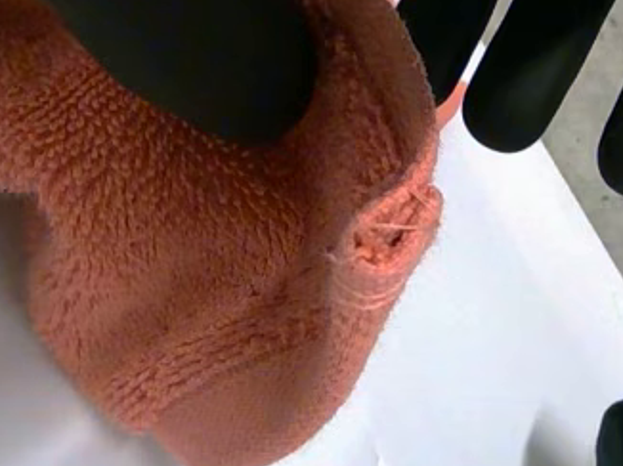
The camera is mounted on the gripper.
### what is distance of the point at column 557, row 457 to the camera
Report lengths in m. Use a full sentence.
The distance between the lens and the point at column 557, row 457 is 0.293m.

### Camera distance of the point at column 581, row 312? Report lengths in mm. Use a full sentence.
From the viewpoint of this photo, the point at column 581, row 312 is 401mm away.

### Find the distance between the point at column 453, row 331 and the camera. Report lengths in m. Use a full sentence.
From the viewpoint of this photo, the point at column 453, row 331 is 0.278m away.

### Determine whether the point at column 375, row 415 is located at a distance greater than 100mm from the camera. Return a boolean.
true

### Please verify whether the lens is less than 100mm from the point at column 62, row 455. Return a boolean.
false

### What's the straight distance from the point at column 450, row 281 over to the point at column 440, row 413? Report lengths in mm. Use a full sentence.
The vector from the point at column 450, row 281 to the point at column 440, row 413 has a length of 64mm.

